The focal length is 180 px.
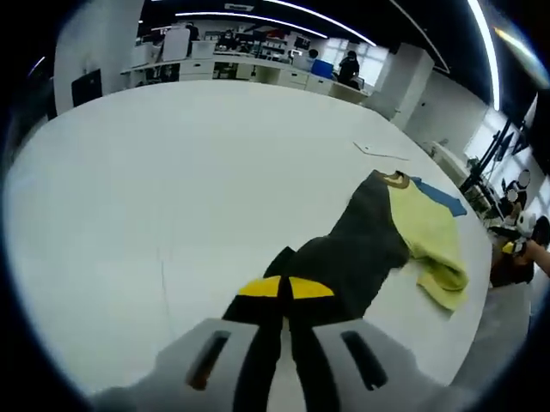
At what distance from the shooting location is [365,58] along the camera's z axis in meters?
3.873

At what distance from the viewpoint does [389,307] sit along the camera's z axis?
170 mm

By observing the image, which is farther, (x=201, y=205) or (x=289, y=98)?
(x=289, y=98)

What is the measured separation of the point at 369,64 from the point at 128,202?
6.250m

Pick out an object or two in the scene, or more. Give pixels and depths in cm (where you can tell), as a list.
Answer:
- strip (381,155): 47.7 cm
- white table (172,172): 24.2 cm
- blue sleeve (440,196)
- dark grey sleeve (352,248): 20.8 cm

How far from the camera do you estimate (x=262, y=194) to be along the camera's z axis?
254 mm

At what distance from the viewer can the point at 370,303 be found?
0.564 ft

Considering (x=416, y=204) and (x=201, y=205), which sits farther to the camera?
(x=416, y=204)

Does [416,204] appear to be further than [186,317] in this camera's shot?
Yes

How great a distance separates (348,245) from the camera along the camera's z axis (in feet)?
0.689

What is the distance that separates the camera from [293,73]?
6.069 feet

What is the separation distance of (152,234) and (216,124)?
0.282 metres

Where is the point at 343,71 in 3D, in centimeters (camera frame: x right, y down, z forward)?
(107.2, -232.1, 248.1)

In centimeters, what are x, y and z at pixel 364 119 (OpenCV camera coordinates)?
(38.8, -39.0, 73.5)

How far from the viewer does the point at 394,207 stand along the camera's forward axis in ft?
0.986

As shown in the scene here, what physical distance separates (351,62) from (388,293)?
12.449 feet

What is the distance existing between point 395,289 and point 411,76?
4584mm

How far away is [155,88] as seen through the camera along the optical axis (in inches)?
19.56
